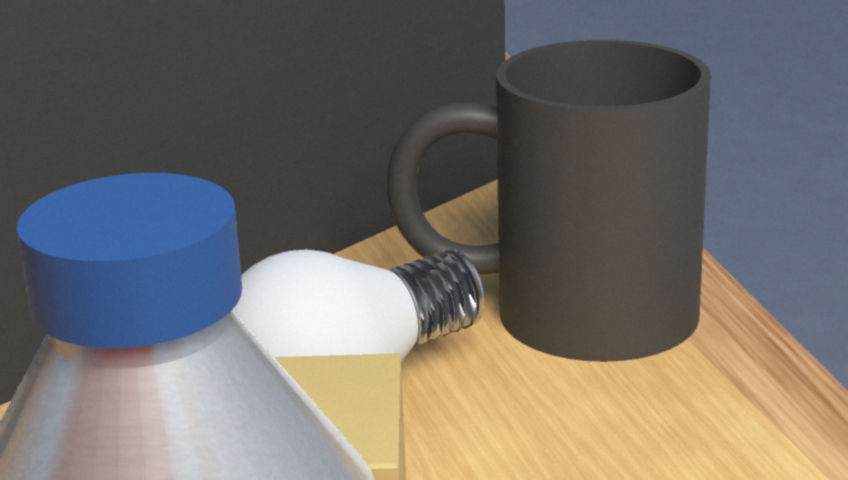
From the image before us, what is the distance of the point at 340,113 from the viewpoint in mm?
568

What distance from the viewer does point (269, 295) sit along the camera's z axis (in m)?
0.447

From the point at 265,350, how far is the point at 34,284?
1.47 inches

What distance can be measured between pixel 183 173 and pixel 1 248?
7.0 centimetres

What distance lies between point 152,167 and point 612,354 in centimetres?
16.1

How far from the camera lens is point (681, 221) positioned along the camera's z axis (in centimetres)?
49.4

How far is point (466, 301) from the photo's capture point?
48.7cm

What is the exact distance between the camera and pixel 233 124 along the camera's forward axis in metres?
0.532

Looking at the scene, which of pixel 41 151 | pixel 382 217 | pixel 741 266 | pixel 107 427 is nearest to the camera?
pixel 107 427

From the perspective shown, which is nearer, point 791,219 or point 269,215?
point 269,215

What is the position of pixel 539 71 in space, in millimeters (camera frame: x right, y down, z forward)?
(39, -56, 526)

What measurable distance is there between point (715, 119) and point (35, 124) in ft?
9.074

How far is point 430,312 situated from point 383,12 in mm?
141

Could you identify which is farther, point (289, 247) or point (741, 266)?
point (741, 266)

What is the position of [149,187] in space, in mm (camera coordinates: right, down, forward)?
(-40, -8, 227)

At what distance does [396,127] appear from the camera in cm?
59.2

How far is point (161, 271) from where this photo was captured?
0.681 ft

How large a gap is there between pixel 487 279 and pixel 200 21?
138 millimetres

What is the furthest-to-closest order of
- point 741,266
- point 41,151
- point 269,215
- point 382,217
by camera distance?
point 741,266 → point 382,217 → point 269,215 → point 41,151

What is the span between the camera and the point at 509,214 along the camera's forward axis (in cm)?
50.5

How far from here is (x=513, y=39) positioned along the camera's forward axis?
143.94 inches

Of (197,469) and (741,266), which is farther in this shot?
(741,266)

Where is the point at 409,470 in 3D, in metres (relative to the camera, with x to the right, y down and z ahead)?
(-0.004, 0.066, 0.452)
